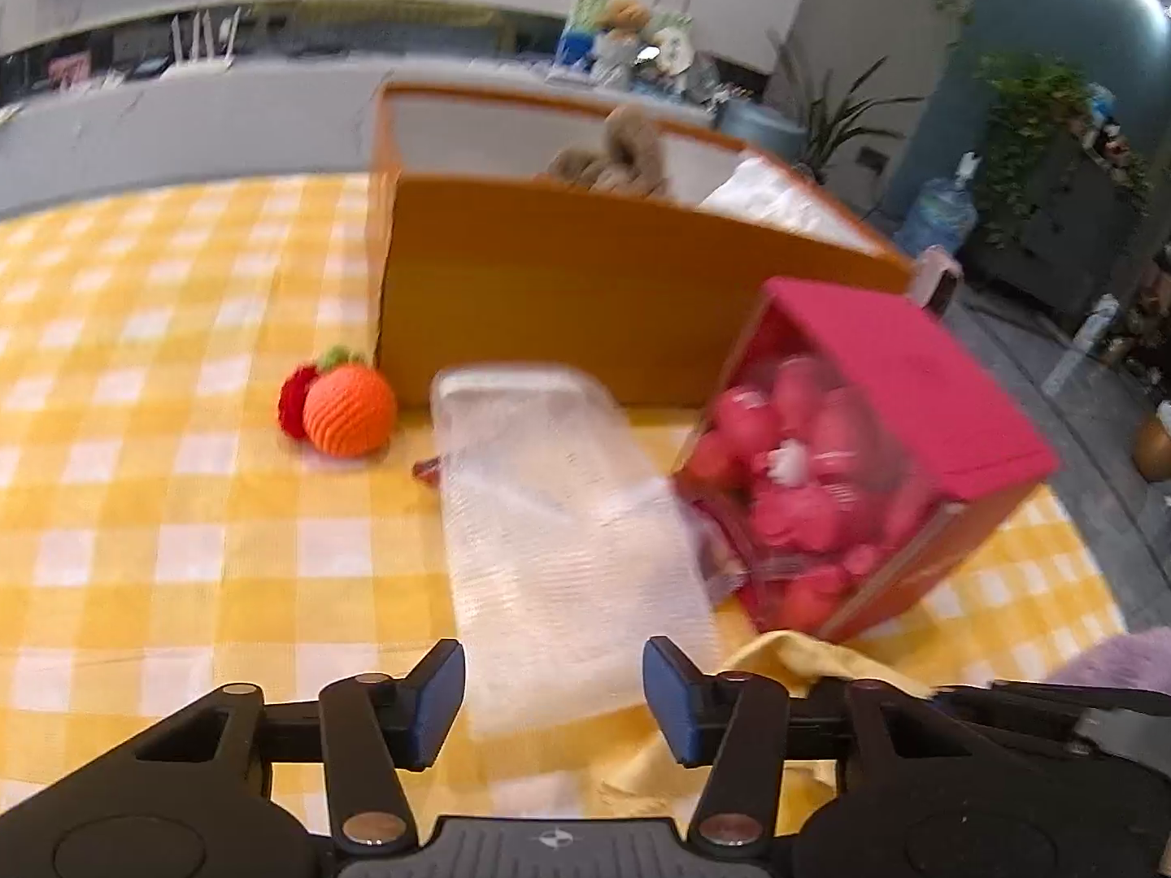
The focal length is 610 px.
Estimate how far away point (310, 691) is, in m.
0.19
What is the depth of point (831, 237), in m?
0.35
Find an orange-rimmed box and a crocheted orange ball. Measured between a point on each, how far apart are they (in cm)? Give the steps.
Orange-rimmed box: at (495, 262), depth ~ 23.1 cm
Crocheted orange ball: at (350, 410), depth ~ 23.8 cm
Gap in the image plane ~ 8.4 cm
Depth gap = 23.8 - 23.1 = 0.7 cm
Distance = sqrt(gap in the image plane**2 + depth gap**2) = sqrt(8.4**2 + 0.7**2) = 8.4 cm
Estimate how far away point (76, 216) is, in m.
0.35
